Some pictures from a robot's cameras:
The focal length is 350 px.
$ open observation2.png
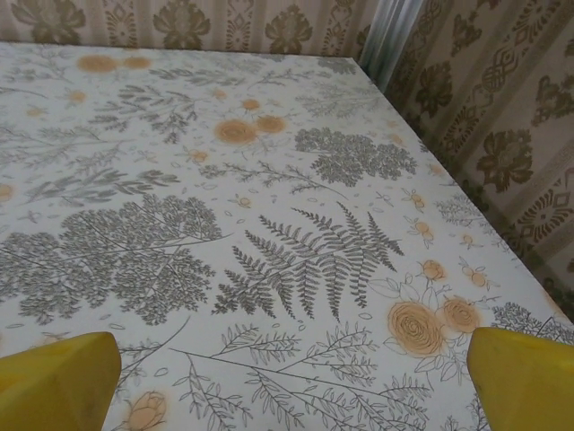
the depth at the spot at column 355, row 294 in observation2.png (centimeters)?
25.2cm

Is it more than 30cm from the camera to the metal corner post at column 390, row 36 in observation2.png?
yes

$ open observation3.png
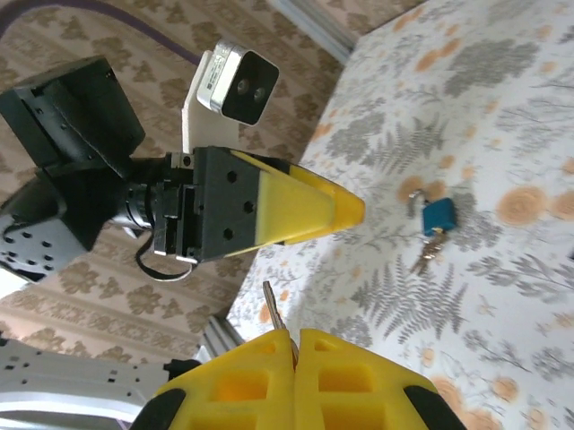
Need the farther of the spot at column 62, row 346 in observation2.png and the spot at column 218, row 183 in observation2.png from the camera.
the spot at column 218, row 183 in observation2.png

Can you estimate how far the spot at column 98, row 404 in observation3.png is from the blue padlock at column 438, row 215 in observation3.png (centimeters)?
43.6cm

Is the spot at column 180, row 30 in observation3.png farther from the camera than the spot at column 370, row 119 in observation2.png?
yes

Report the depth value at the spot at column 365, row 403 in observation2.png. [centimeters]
20.3cm

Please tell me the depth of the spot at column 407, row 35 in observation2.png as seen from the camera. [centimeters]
49.5cm

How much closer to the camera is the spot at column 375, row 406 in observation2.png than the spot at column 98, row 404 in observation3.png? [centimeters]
18.8cm

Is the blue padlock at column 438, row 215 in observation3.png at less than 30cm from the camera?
no

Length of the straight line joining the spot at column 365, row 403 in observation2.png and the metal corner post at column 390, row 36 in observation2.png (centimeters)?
48.8cm

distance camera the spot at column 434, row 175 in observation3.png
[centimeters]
43.4cm

